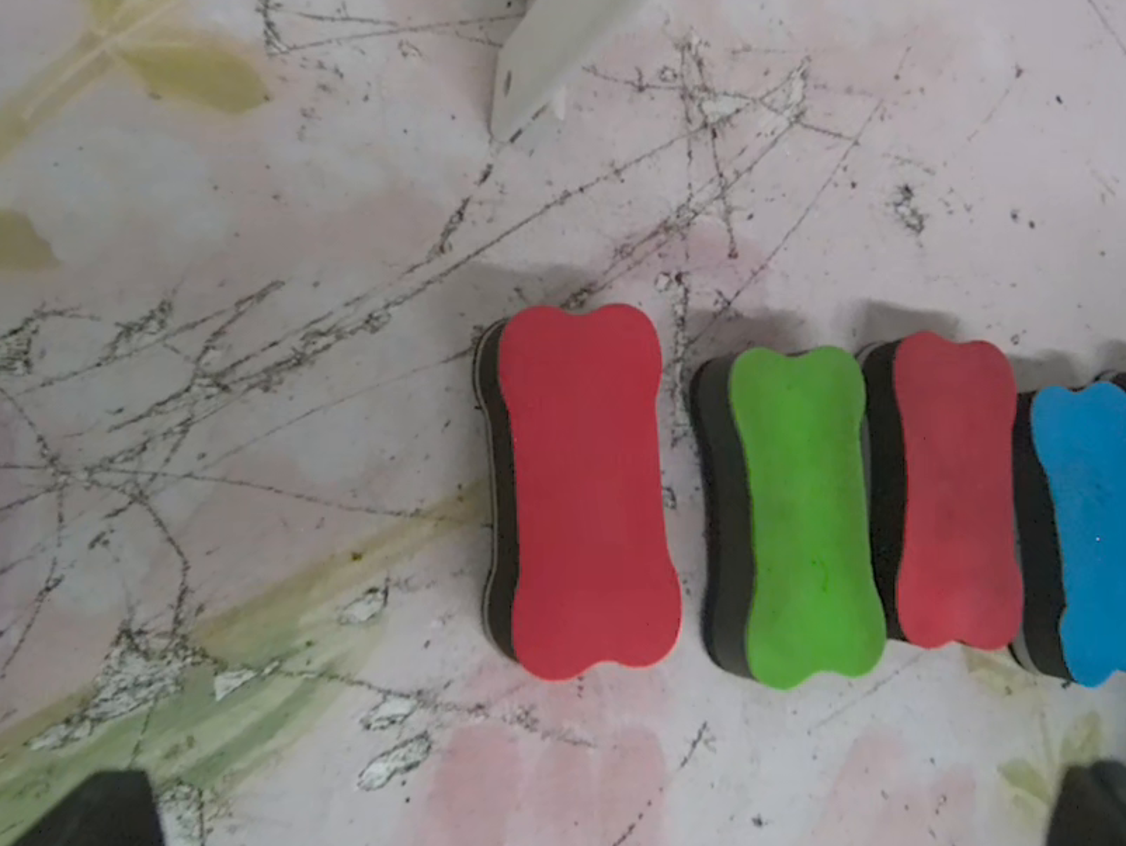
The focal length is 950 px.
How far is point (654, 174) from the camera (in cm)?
23.9
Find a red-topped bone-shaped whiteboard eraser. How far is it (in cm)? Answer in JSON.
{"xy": [581, 597], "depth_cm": 19.5}
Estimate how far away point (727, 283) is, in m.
0.242
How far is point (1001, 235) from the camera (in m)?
0.278
